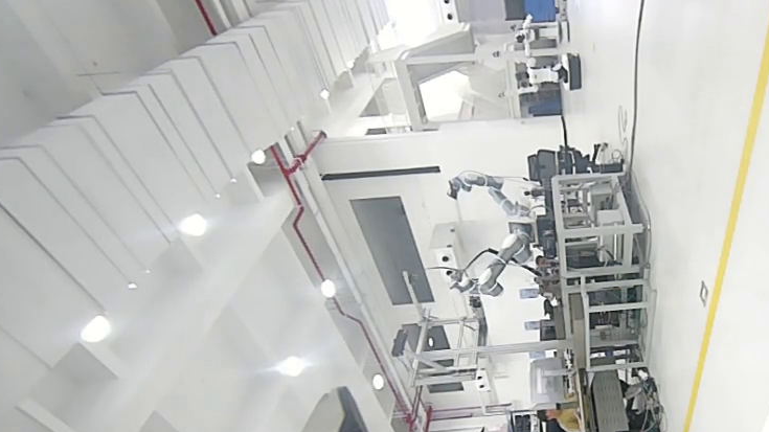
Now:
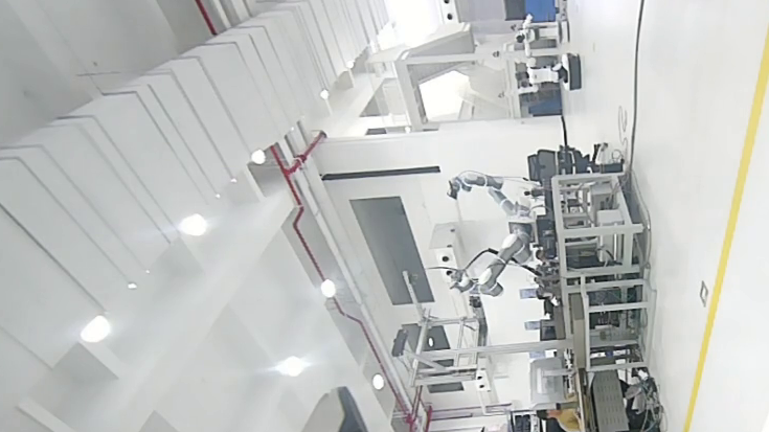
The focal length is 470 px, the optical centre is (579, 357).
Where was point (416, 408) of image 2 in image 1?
[416, 408]
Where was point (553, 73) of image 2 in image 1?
[553, 73]
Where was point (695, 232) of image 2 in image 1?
[695, 232]
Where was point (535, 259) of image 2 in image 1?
[535, 259]
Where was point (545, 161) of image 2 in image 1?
[545, 161]
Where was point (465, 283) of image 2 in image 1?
[464, 284]
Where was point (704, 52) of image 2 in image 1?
[704, 52]
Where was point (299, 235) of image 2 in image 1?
[299, 235]
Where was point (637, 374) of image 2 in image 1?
[637, 375]
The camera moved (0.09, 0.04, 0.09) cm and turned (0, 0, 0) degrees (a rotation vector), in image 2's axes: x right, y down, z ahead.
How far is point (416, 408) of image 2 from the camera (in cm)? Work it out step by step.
In image 1: (416, 408)
Lens distortion: small
Without the rotation = (416, 408) rotated by (0, 0, 0) degrees = (416, 408)
Shift in x = 416 - 416 = 0 px, too small to triangulate
Depth ≈ 728.9 cm
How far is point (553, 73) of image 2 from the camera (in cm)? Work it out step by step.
In image 1: (553, 73)
Lens distortion: small
Without the rotation = (553, 73) rotated by (0, 0, 0) degrees = (553, 73)
Shift in x = 553 - 553 = 0 px, too small to triangulate
Depth ≈ 657.2 cm
